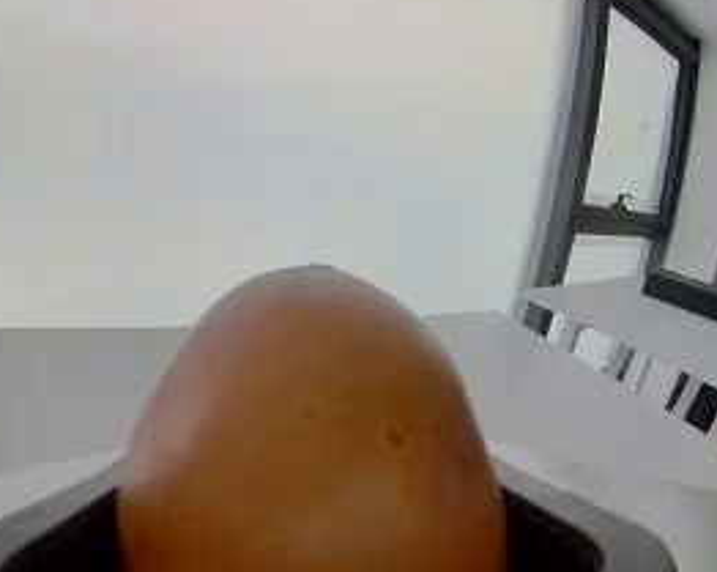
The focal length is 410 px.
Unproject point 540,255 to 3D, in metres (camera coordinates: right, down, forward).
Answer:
(0.603, -0.092, 1.329)

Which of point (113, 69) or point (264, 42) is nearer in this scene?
point (113, 69)

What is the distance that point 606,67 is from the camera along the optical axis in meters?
1.191

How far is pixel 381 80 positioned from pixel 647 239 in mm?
1479

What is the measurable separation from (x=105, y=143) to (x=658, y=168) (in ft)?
6.606

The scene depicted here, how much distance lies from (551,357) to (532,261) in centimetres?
82.1

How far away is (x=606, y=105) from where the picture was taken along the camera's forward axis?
4.108 feet

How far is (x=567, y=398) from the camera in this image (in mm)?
502

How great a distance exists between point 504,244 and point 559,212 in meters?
0.207

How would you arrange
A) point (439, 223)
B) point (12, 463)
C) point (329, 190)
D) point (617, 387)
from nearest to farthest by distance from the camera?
point (12, 463)
point (617, 387)
point (329, 190)
point (439, 223)

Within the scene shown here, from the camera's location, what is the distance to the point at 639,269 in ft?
5.668

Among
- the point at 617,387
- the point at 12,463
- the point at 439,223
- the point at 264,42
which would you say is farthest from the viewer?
the point at 439,223

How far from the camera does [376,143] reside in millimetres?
935

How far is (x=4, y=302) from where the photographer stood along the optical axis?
2.143 ft

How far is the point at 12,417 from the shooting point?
304 mm

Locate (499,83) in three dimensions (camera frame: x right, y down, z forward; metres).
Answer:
(0.404, -0.554, 1.055)

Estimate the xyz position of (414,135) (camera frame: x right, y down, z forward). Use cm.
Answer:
(14.4, -36.9, 97.9)

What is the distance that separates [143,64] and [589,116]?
1227 millimetres

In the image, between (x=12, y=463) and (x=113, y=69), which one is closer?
(x=12, y=463)

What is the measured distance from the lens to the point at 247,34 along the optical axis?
2.330ft

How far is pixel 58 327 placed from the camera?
0.729 meters

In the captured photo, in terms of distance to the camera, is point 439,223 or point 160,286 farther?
point 439,223

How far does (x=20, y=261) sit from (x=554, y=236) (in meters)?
1.433
